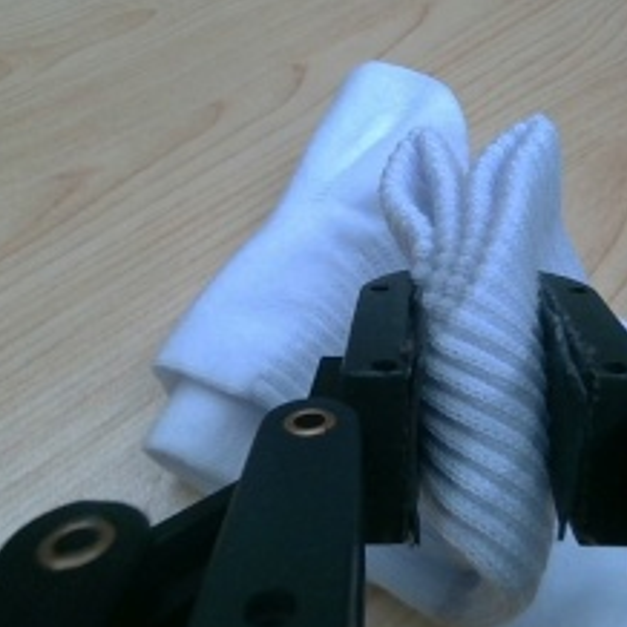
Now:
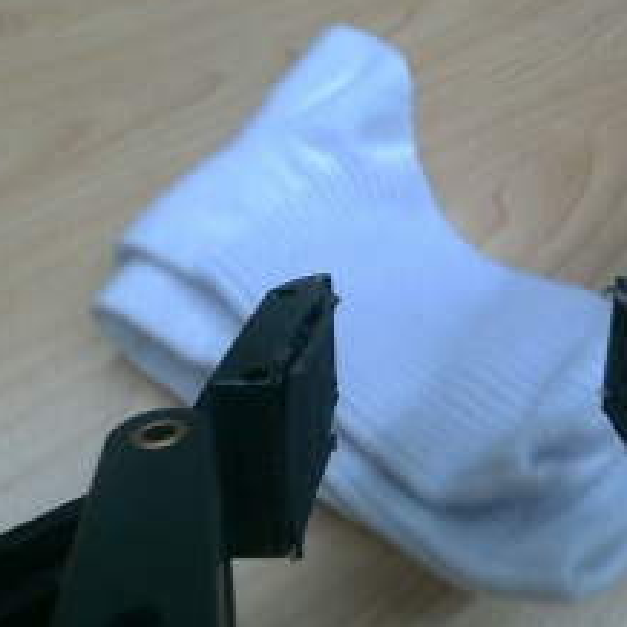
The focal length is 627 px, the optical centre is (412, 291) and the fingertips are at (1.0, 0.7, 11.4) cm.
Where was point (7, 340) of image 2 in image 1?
[9, 438]
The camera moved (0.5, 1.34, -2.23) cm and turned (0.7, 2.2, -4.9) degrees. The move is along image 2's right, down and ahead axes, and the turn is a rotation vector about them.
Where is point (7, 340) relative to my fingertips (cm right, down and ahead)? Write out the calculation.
Same point in image 1: (9, 438)
Lens distortion: small
Without the rotation = (9, 438) rotated by (-0.7, -2.2, 4.9) degrees = (-39, 413)
Disparity in y = 413 - 340 = 73 px
Pixels from centre = 413 - 291 = 122 px
Depth = (focal length × move down - pixels from centre × move ahead) / disparity = (627 × 1.34 - 122 × (-2.23)) / 73 = (840.18 - (-272.06)) / 73 = 1112.24 / 73 = 15.2 cm
Right of the camera = (x - centre x) × depth / focal length = (7 - 412) × 15.2 / 627 = -9.8 cm
Down from the camera = (y - centre y) × depth / focal length = (340 - 291) × 15.2 / 627 = 1.2 cm
Offset = (right, down, depth) - fingertips = (-9.8, 1.2, 15.2) - (1.0, 0.7, 11.4) = (-10.8, 0.5, 3.8) cm
Would closing now pinch that exact spot? no
